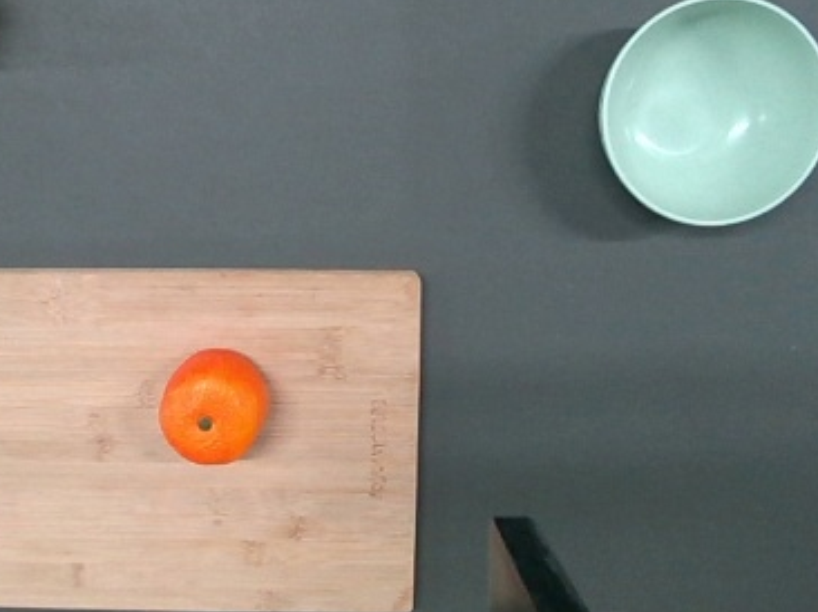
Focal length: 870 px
The off-center distance of the orange from the gripper centerline is 0.04 metres to the left.
Seen from the camera, the orange lies at a depth of 0.52 metres.
